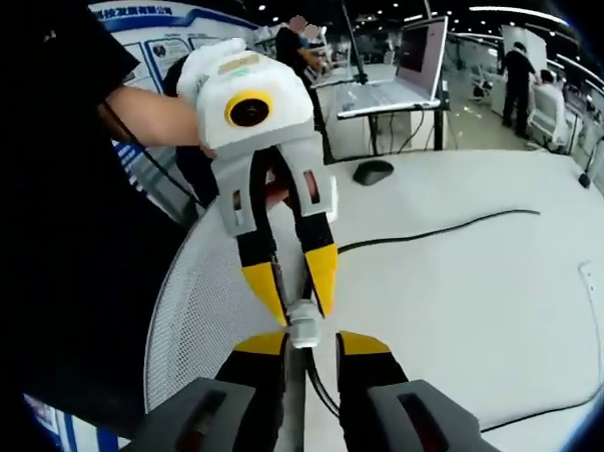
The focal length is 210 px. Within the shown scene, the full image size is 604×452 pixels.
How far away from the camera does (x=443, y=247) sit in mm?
294

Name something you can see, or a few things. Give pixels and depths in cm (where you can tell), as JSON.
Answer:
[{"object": "cable", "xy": [320, 383]}, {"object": "gland", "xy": [304, 326], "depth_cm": 12.6}]

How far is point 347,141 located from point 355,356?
1.899 meters

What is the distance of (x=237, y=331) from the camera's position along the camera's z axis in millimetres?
245

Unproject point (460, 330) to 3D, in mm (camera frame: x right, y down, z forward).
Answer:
(210, 138, 198)

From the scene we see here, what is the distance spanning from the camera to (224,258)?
0.277 meters

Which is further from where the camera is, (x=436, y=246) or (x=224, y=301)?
(x=436, y=246)

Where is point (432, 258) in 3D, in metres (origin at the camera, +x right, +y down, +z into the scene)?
(0.206, 0.051, 0.288)

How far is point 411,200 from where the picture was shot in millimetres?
386

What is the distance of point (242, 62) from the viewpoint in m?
0.092

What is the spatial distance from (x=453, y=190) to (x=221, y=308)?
1.586 ft

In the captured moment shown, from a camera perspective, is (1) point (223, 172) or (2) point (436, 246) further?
(2) point (436, 246)

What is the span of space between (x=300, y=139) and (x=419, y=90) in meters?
0.507

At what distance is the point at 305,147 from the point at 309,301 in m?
0.110

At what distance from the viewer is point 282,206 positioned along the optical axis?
1.264 ft

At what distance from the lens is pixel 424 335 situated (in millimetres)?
215

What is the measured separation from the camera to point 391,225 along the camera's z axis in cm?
36.0

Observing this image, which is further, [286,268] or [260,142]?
[286,268]
